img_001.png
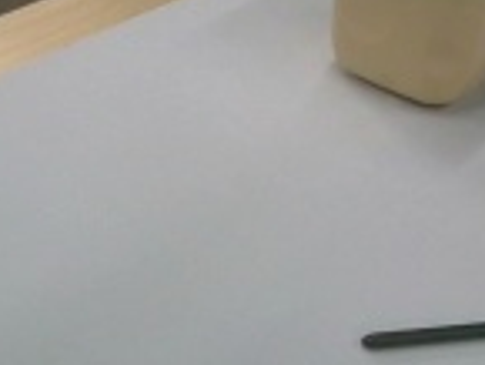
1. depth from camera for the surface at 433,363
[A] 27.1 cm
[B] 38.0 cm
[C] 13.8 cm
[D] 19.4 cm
A
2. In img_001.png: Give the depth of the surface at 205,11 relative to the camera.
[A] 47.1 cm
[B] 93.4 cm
A
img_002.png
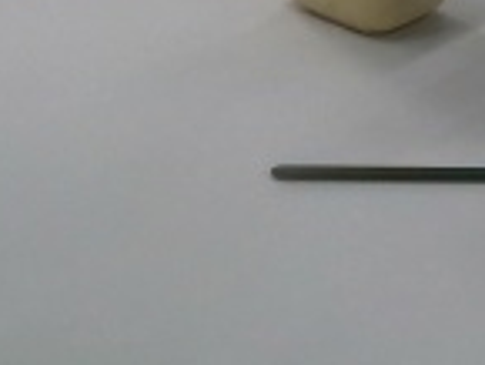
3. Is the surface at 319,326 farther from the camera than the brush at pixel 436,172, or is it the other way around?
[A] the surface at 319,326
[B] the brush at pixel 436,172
B
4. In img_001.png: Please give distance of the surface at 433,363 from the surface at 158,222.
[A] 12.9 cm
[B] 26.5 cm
A
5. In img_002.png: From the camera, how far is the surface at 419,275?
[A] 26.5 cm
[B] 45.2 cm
A
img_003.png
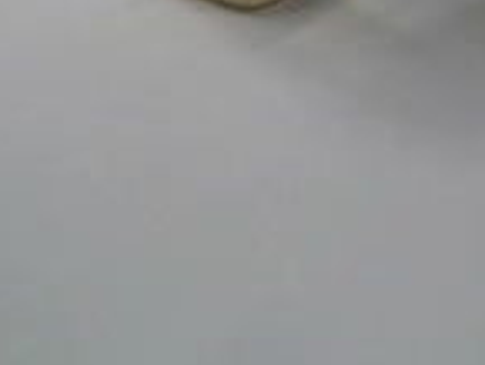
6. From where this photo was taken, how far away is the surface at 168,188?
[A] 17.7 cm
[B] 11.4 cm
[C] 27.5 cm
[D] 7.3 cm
C
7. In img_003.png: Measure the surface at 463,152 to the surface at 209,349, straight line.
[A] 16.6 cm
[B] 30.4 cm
A
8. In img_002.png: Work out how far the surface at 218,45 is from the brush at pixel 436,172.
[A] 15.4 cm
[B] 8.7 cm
A
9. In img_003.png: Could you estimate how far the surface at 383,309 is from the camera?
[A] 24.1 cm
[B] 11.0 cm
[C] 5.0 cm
A
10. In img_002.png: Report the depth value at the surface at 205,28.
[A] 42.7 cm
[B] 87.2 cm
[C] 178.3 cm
A
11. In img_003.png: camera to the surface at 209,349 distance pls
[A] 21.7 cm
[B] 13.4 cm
A
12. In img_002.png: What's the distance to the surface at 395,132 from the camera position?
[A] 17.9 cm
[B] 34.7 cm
B
